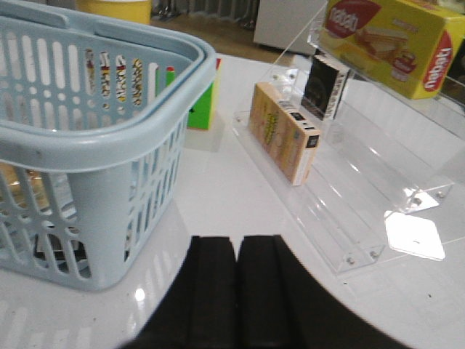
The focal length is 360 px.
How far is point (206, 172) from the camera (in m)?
0.497
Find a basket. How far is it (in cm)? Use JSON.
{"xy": [92, 119], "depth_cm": 43.9}
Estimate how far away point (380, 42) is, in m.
0.430
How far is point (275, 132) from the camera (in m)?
0.506
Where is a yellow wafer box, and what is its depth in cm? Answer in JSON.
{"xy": [402, 43], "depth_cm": 40.3}
